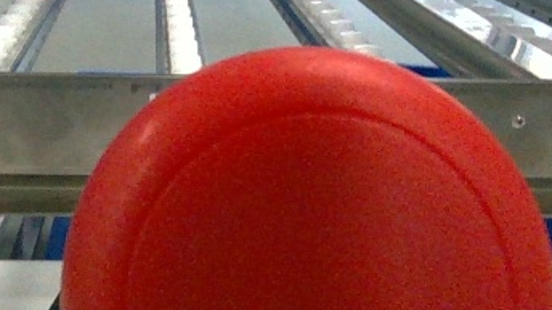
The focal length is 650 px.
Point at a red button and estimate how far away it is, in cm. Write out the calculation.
Position in the image: (312, 254)
Edge pixels: (66, 242), (549, 242)
Size in the image = 549 - 66 = 483 px
True size ≈ 5.1 cm
Distance from the camera = focal length × true size / size in the image = 650 × 5.1 / 483 = 6.9 cm
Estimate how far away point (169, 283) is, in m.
0.065
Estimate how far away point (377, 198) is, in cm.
6.4
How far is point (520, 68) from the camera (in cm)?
43.7
